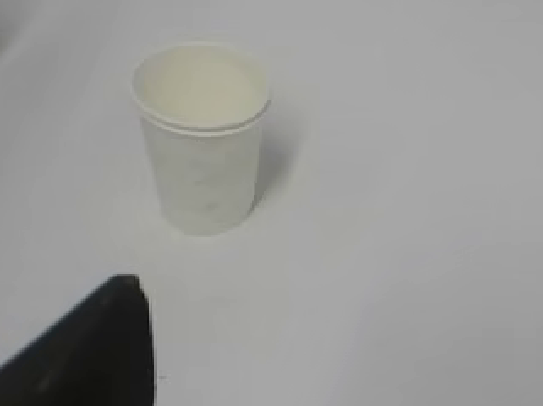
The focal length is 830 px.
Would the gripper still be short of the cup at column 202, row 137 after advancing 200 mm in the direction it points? yes
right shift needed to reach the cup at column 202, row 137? no
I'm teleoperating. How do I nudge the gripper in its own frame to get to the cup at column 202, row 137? left by 78 mm, down by 92 mm, forward by 282 mm
